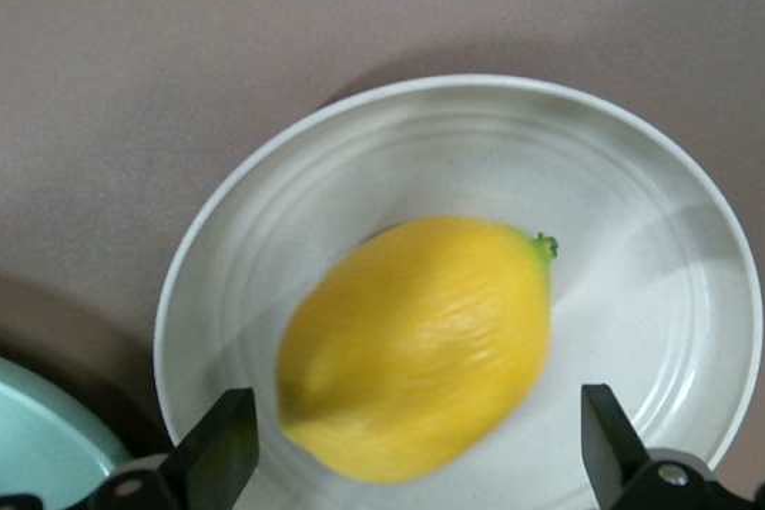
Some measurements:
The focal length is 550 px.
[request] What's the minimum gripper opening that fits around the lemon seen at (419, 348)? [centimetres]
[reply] 8.0
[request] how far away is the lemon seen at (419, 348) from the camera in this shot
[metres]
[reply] 0.145
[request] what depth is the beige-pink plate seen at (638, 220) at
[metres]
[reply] 0.187
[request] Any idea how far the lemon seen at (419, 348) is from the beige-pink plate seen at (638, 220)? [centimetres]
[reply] 8.9
